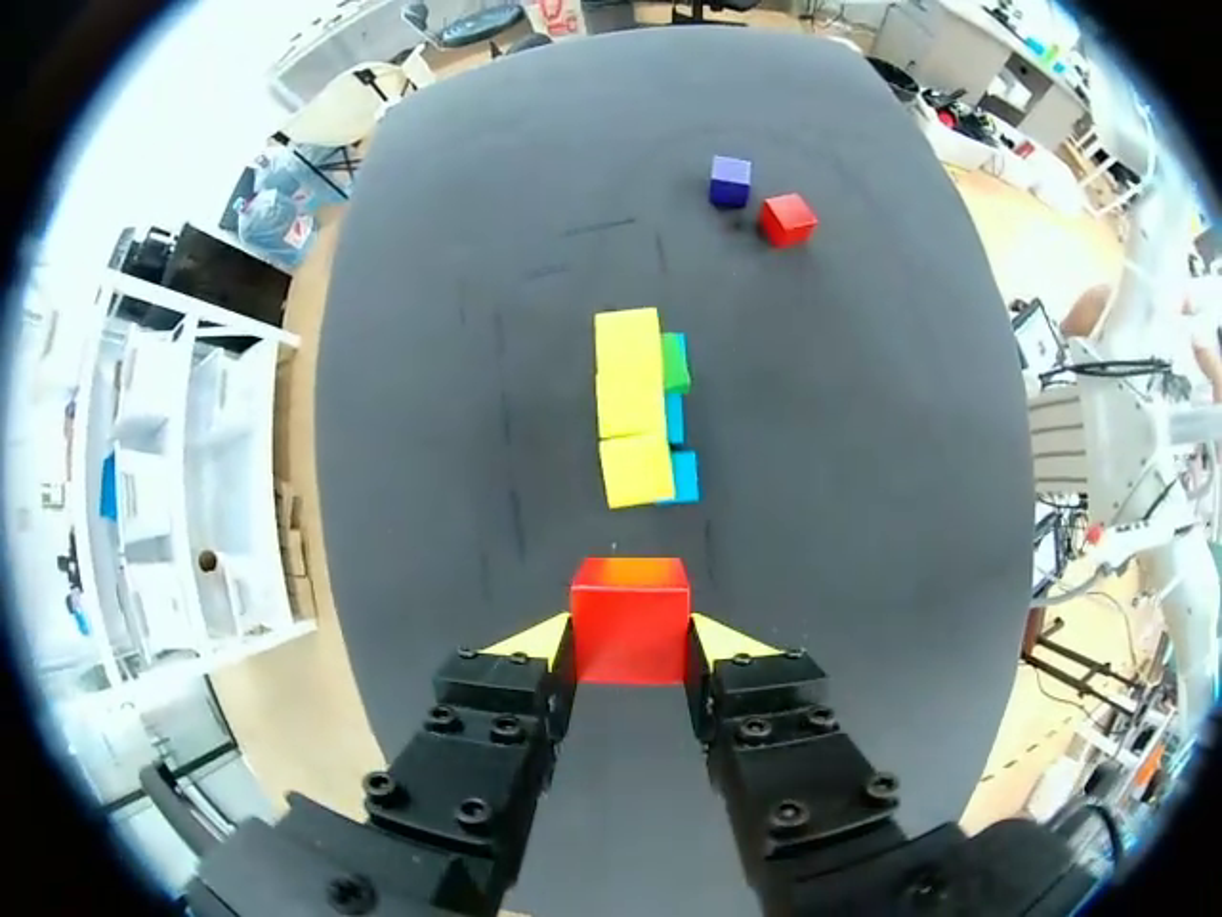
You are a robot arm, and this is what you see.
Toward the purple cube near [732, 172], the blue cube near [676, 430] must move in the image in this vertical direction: up.
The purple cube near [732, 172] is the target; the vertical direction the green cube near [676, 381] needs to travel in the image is up.
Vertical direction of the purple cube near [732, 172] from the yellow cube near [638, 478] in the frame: up
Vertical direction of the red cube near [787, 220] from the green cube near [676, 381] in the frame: up
